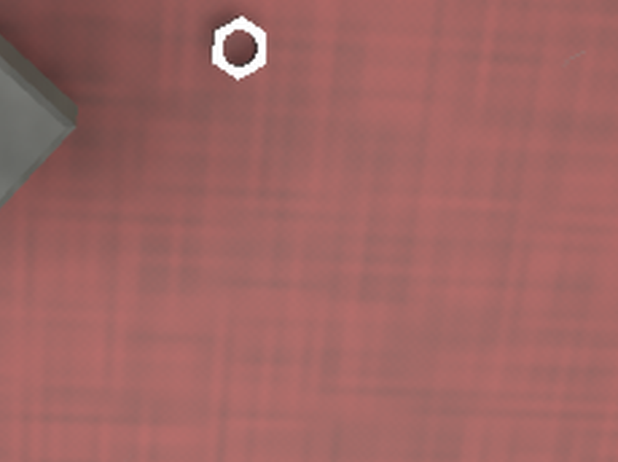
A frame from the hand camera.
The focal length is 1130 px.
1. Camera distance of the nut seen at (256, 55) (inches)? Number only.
8.4
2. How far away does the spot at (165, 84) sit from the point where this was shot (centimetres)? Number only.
21.7
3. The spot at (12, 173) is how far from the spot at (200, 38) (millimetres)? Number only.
48
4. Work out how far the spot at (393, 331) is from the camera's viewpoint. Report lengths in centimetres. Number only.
23.8
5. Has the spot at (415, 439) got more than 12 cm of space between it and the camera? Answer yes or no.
Yes.
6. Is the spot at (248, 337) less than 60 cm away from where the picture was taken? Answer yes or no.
Yes.
